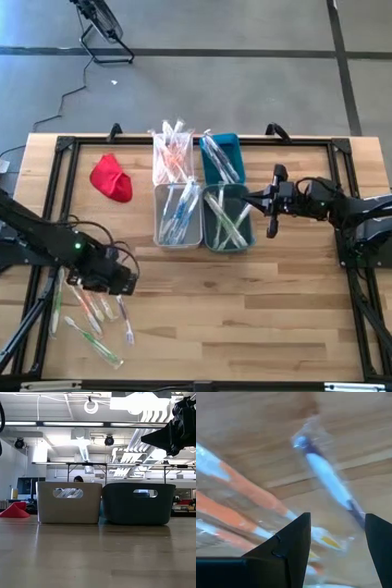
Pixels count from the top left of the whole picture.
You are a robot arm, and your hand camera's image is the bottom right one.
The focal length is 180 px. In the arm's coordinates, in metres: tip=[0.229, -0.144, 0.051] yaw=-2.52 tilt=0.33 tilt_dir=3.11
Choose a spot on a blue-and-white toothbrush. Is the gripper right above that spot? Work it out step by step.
Blue-and-white toothbrush: at (328, 478)
Where the gripper would land: (319, 489)
Error right in the picture ≈ 0.007 m
Error up in the picture ≈ 0.008 m
Picture right, in the arm's axes = (cos(yaw), sin(yaw)) = (cos(-2.52), sin(-2.52)) = (-0.813, -0.582)
Picture up, in the arm's axes = (-sin(yaw), cos(yaw)) = (0.582, -0.813)
Move = error right × picture right + error up × picture up = 0.007 × (-0.813, -0.582) + 0.008 × (0.582, -0.813) = (-0.001, -0.011) m
New position = tip + move = (0.229, -0.144) + (-0.001, -0.011) = (0.228, -0.155) m
Length of the move = √((-0.001)² + (-0.011)²) = 0.011 m
Lined up (within 0.02 m)? 0.011 < 0.02, so yes
